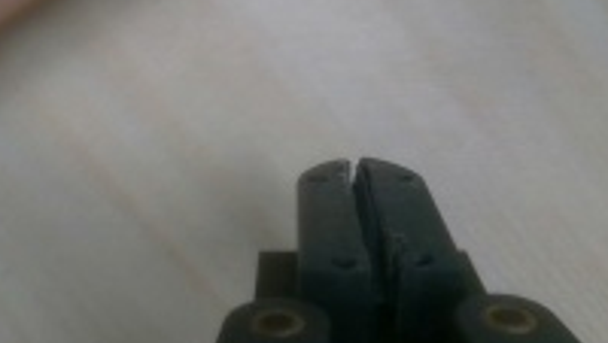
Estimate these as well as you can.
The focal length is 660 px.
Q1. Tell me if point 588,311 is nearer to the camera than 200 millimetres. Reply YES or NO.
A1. YES

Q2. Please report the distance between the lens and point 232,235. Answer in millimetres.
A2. approx. 146 millimetres

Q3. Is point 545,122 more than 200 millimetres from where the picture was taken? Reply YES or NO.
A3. NO

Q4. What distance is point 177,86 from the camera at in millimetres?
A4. approx. 139 millimetres

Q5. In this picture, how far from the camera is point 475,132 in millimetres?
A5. approx. 153 millimetres

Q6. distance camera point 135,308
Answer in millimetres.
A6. approx. 144 millimetres

